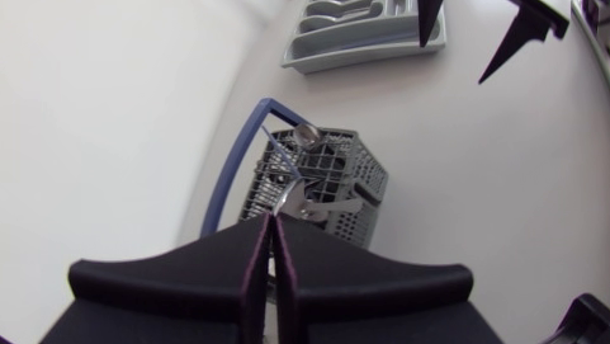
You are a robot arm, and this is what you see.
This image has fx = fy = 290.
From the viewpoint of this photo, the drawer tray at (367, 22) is 0.51 m away.
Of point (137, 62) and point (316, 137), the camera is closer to point (316, 137).
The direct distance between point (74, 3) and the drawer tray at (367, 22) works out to 0.67 m.
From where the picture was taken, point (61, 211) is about 0.44 m away.
